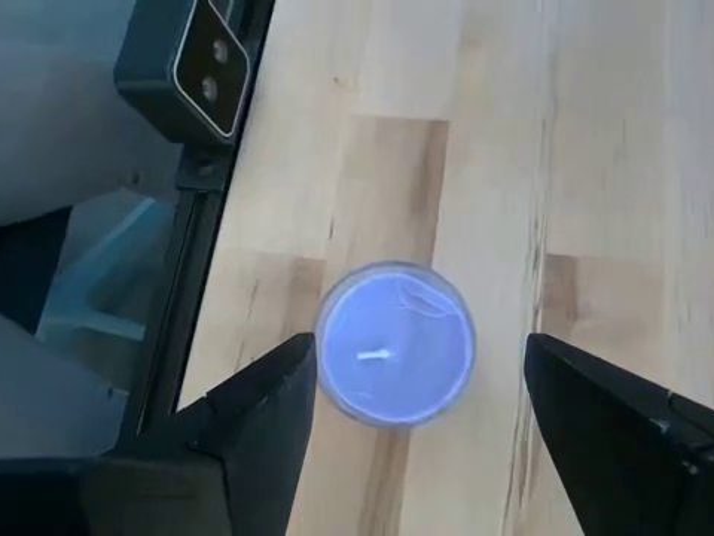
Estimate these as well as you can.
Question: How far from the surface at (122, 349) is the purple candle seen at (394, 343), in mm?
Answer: Estimated: 1031mm.

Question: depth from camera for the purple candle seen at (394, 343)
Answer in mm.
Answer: 156mm, roughly.

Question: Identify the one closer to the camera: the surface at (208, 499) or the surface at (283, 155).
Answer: The surface at (208, 499) sits closer.

